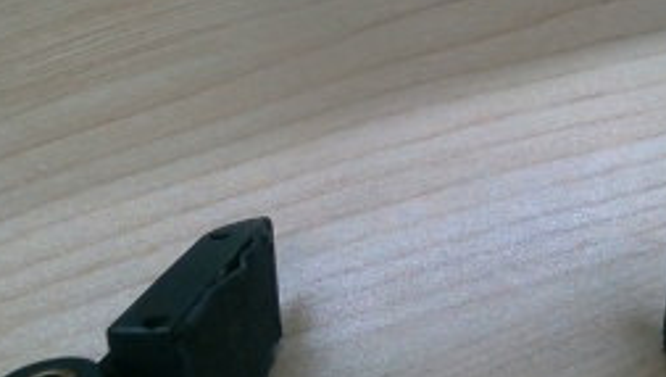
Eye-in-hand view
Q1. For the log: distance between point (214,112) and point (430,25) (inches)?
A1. 2.2 inches.

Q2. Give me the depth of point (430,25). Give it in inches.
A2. 5.7 inches.

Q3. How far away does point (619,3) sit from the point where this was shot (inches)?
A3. 5.6 inches.

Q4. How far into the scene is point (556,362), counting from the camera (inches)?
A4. 3.8 inches.

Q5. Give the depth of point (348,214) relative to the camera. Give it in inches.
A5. 4.6 inches.

